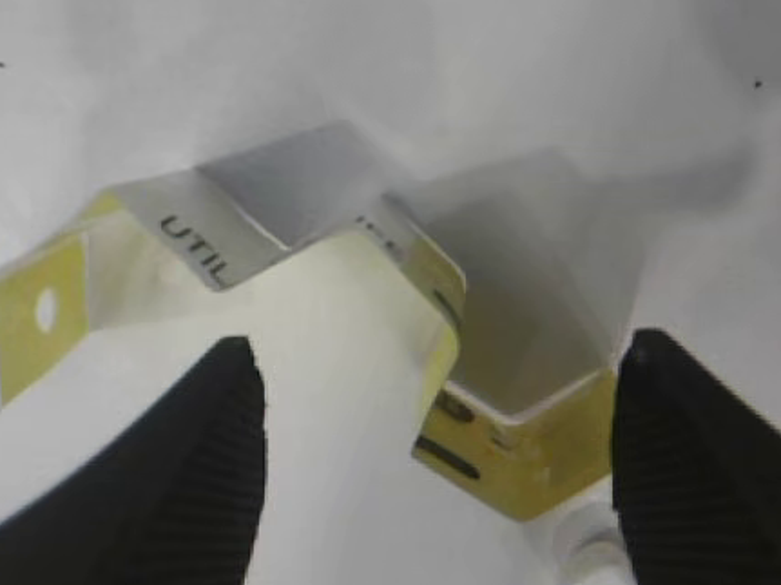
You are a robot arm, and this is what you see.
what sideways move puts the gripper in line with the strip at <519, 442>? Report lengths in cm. Right: 1.6 cm.
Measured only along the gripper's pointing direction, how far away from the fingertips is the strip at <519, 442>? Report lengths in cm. 2.8 cm.
